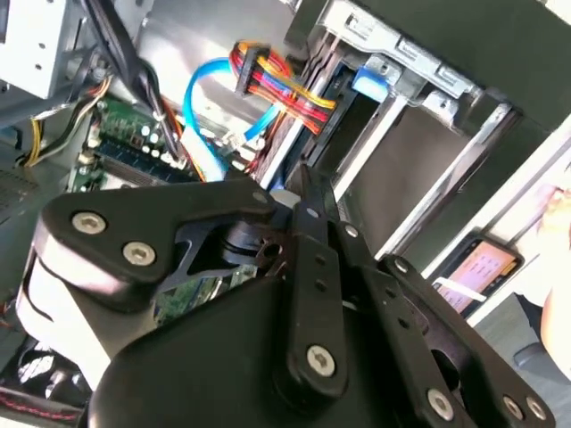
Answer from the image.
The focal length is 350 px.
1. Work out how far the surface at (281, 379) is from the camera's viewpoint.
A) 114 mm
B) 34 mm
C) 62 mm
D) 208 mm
C) 62 mm
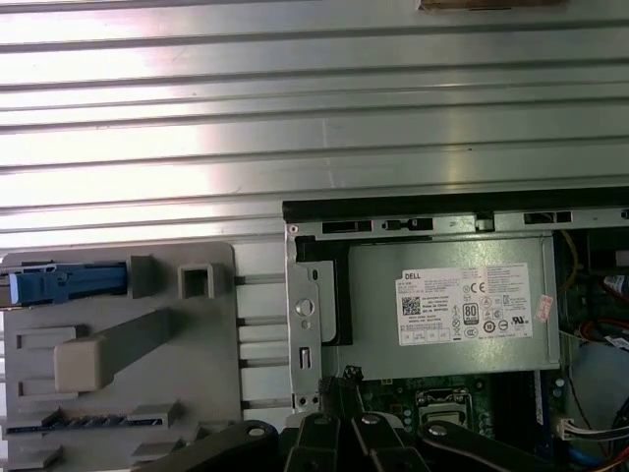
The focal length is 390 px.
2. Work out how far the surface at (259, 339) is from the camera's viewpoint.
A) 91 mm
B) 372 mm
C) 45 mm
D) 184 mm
B) 372 mm
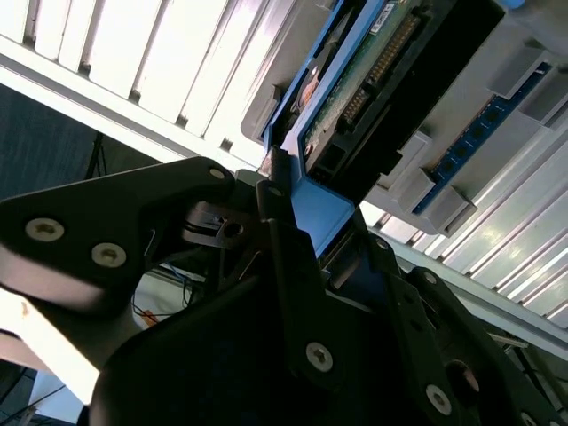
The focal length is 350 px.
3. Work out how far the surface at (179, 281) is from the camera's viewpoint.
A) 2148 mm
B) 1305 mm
B) 1305 mm
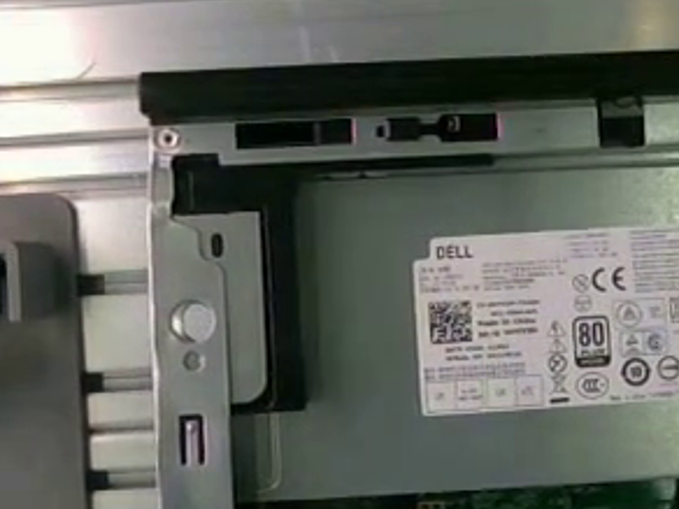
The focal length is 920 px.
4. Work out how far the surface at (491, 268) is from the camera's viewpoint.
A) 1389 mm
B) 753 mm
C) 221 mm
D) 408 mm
C) 221 mm
